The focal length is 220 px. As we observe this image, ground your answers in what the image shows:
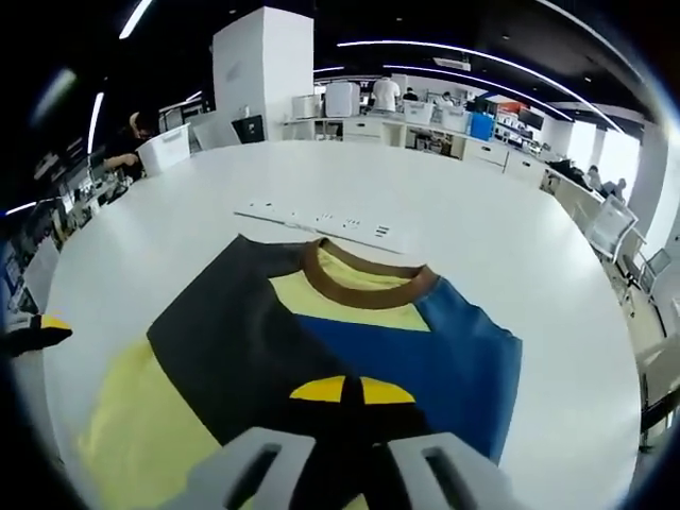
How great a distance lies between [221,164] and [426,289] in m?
0.820

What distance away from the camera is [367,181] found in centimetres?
43.1

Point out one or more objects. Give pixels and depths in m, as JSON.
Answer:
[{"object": "dark sleeve", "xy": [223, 351], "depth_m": 0.157}, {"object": "blue sleeve", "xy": [446, 361], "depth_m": 0.153}, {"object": "long white strip", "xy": [319, 222], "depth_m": 0.307}, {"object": "brown collar", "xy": [368, 287], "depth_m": 0.213}]

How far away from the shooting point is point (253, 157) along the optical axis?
66.2 centimetres

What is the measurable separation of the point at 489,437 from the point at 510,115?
256.06 inches

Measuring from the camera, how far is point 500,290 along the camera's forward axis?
0.212 meters

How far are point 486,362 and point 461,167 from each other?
2.066 ft

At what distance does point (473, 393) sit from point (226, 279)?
9.78 inches

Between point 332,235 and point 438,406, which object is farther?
point 332,235

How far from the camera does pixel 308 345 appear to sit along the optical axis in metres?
0.167

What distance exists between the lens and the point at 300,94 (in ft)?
7.022

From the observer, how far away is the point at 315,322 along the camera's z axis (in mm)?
184

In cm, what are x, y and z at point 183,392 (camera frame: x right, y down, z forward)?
(-13.5, 9.7, 12.6)

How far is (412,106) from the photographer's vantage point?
59.27 inches

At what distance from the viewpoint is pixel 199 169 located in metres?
0.657

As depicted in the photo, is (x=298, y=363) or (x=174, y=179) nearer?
(x=298, y=363)

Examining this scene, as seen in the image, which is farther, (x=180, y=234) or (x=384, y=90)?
(x=384, y=90)

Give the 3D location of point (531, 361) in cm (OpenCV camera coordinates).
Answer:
(17.1, 8.3, 14.6)
